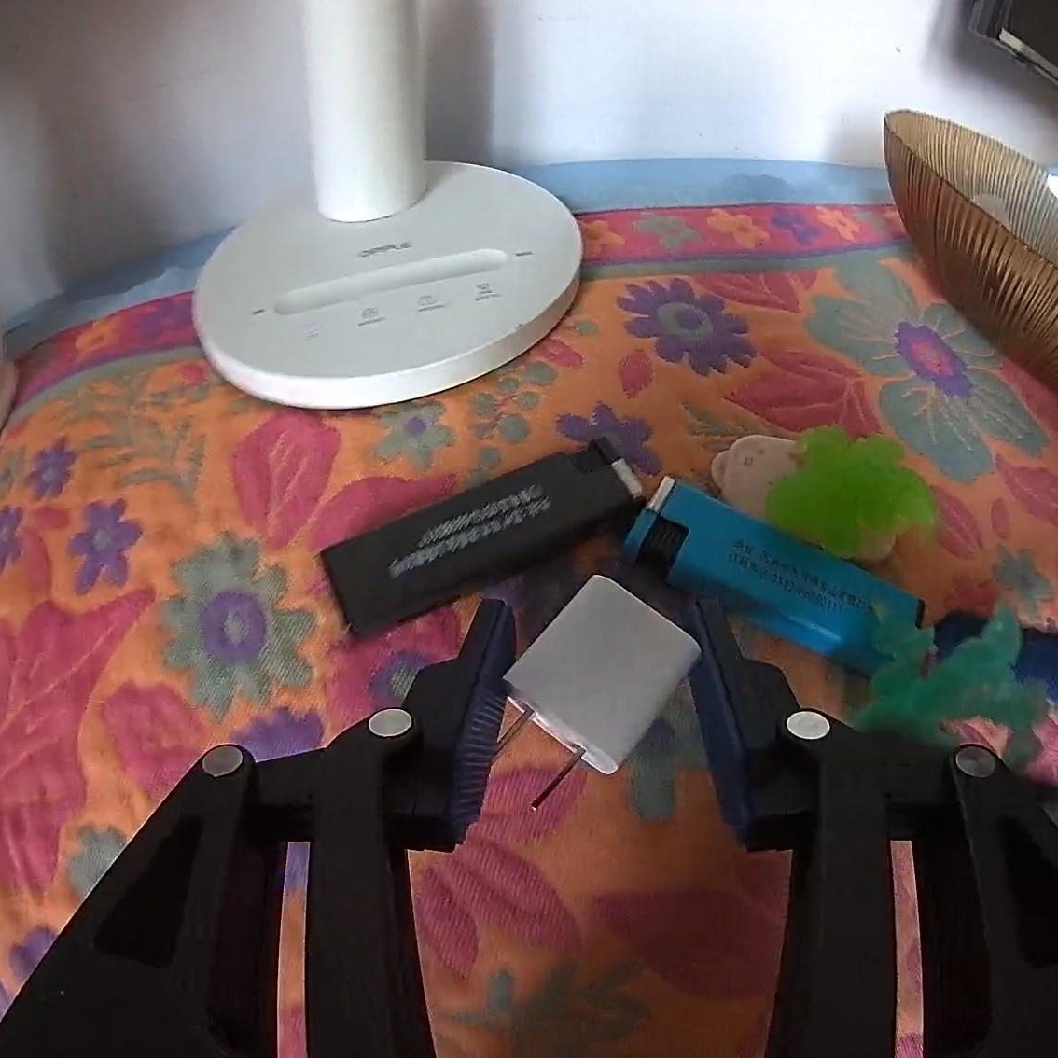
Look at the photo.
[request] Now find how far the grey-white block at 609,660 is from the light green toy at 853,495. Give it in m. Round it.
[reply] 0.08
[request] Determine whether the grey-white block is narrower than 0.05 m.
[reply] Yes.
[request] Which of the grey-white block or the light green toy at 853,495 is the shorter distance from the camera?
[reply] grey-white block
